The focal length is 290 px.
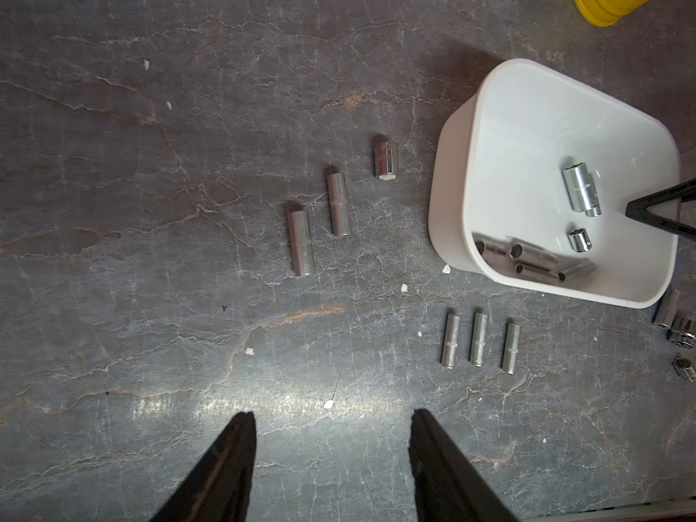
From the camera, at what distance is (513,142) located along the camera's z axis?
308 millimetres

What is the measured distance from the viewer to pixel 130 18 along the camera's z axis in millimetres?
197

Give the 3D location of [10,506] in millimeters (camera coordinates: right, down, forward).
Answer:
(-218, 149, 176)

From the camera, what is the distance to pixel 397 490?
10.71 inches

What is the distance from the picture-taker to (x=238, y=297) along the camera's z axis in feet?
0.734

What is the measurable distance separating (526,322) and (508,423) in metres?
0.099

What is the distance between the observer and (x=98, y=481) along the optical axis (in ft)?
0.633

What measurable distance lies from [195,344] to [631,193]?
434mm

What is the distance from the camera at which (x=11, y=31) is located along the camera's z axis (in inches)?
6.88

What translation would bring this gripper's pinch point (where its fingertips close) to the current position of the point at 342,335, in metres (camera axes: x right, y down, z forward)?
(0.000, 0.010, 0.158)

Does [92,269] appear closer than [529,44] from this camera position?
Yes

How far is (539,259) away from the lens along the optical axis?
311mm

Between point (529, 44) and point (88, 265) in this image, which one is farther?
point (529, 44)

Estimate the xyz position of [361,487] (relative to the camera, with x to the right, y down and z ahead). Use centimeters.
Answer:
(1.1, 18.6, 26.0)

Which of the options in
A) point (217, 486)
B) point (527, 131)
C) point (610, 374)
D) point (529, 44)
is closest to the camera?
point (217, 486)

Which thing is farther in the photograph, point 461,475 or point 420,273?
point 420,273

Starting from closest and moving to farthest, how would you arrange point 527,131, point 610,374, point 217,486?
1. point 217,486
2. point 527,131
3. point 610,374

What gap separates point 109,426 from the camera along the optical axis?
195 millimetres

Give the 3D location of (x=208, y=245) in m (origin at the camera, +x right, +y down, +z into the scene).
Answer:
(-0.106, -0.011, 0.216)

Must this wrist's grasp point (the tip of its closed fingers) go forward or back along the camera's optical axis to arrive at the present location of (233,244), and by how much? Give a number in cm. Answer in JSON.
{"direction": "forward", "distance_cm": 12.7}

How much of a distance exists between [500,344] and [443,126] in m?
0.212

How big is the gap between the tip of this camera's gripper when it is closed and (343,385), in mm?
166

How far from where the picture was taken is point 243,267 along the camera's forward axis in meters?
0.225

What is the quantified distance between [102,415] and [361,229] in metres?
0.230

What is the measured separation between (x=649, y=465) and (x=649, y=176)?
13.50 inches

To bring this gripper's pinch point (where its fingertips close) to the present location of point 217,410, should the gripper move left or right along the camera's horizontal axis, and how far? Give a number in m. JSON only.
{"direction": "left", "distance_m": 0.095}

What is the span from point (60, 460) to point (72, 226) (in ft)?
0.483
